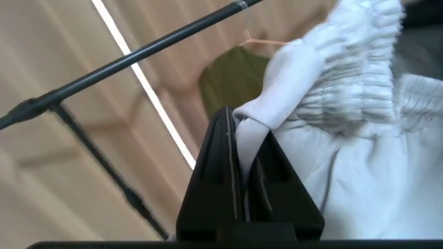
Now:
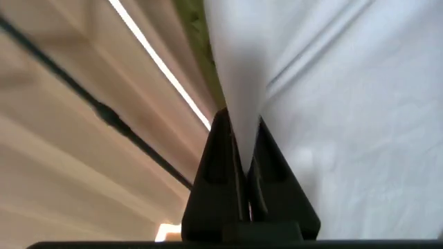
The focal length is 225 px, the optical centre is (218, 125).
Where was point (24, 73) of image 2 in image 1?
[70, 150]
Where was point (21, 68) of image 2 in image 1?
[69, 145]
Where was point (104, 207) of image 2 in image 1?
out of view
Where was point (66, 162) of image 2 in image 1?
[81, 230]
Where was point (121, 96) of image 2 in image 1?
[145, 173]
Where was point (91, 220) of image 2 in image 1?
out of view
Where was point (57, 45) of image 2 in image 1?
[102, 129]
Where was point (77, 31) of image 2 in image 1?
[120, 119]
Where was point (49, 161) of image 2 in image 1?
[66, 228]
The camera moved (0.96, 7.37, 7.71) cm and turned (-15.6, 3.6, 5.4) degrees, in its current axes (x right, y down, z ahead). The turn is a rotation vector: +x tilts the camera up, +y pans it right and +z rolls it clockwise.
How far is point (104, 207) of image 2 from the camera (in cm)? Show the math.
Same point in image 1: out of view, so can't triangulate
Depth by eye ≈ 95.5 cm
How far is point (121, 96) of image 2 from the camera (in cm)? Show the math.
Same point in image 1: (145, 173)
Lens distortion: small
Corrected for the turn = (145, 173) rotated by (15.6, -3.6, -5.4) degrees = (133, 119)
Parallax in y = 119 - 96 = 23 px
Pixels from centre = 119 - 125 = -6 px
Depth = (focal length · move down - pixels from centre · move ahead) / parallax = (225 · 7.37 - (-6) · 7.71) / 23 = (1658.25 - (-46.26)) / 23 = 1704.51 / 23 = 74.1 cm
